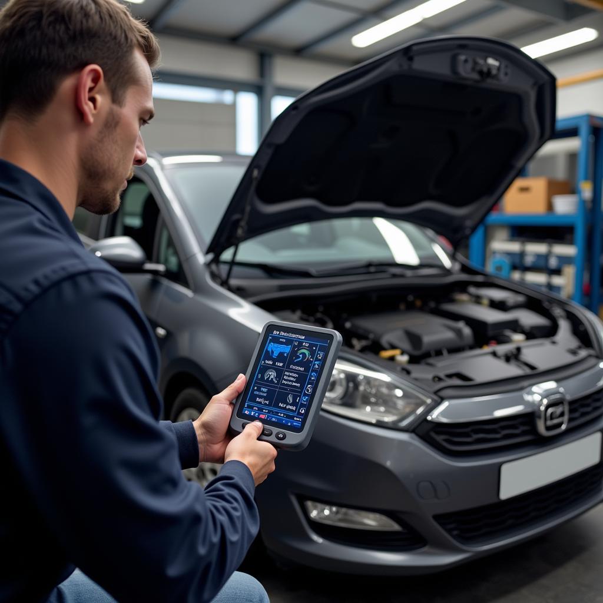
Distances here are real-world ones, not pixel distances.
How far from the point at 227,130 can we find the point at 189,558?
10500 mm

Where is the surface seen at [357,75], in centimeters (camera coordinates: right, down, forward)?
(17, -69, 186)

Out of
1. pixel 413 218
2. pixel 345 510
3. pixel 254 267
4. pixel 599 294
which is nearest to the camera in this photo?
pixel 345 510

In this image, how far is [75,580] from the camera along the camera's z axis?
1020 millimetres

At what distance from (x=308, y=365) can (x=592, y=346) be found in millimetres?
1566

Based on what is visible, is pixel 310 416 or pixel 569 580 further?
pixel 569 580

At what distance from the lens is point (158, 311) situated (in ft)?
7.55

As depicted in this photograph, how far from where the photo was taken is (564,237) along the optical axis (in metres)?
5.82

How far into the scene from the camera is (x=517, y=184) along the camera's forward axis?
232 inches

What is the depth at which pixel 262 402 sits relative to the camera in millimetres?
1109

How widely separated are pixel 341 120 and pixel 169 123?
27.6ft

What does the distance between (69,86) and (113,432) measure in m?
0.42

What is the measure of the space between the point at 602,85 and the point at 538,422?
9967mm

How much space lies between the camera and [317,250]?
2.65 m

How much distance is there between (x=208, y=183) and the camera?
101 inches

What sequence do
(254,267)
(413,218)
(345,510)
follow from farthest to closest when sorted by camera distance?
(413,218)
(254,267)
(345,510)

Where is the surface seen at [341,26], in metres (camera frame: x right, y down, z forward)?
(0.62, -4.29, 9.51)

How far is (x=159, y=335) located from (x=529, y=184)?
460cm

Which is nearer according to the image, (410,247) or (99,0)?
(99,0)

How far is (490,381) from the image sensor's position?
182 cm

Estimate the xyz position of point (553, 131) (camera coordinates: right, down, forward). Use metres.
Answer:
(1.05, -0.71, 2.52)

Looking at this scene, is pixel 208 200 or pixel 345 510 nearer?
pixel 345 510

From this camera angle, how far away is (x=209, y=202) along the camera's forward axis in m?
2.46
